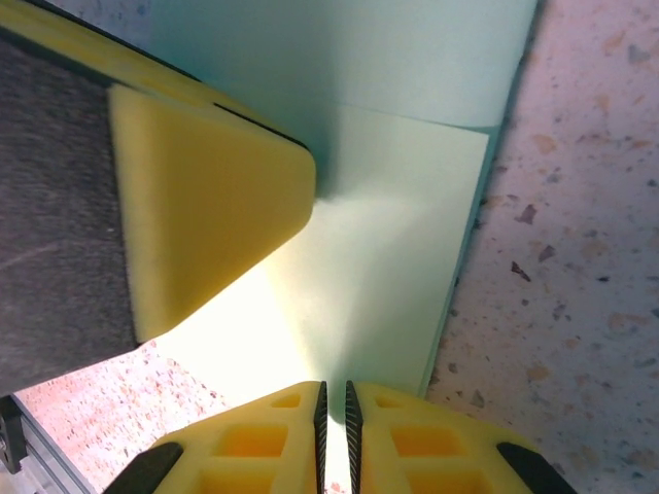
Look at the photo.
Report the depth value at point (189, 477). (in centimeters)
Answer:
5.5 cm.
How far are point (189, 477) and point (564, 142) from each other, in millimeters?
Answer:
Approximately 74 mm.
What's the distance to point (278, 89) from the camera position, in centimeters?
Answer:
Close to 8.9 cm.
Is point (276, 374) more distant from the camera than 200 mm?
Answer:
no
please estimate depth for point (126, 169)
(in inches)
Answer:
Its depth is about 1.8 in.
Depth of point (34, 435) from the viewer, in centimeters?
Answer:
Approximately 28.4 cm.
